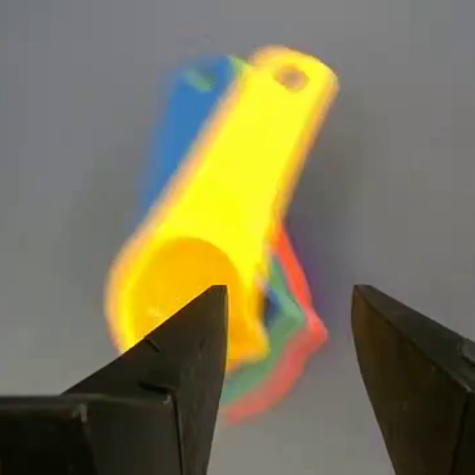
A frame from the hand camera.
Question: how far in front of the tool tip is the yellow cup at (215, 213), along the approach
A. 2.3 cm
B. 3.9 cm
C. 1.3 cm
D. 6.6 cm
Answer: B

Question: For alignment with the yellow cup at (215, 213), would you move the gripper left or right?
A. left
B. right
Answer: A

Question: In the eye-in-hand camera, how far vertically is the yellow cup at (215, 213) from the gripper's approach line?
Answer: Up: 1.4 cm

